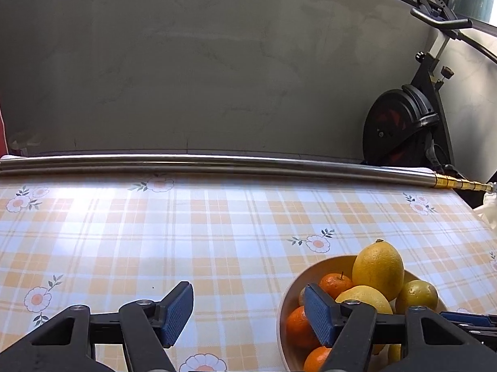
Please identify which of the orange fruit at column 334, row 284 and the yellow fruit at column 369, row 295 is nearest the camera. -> the yellow fruit
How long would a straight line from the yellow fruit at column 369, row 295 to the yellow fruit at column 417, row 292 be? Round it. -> ~7 cm
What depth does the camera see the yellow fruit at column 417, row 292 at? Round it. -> ~26 cm
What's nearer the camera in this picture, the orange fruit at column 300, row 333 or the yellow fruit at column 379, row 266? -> the orange fruit
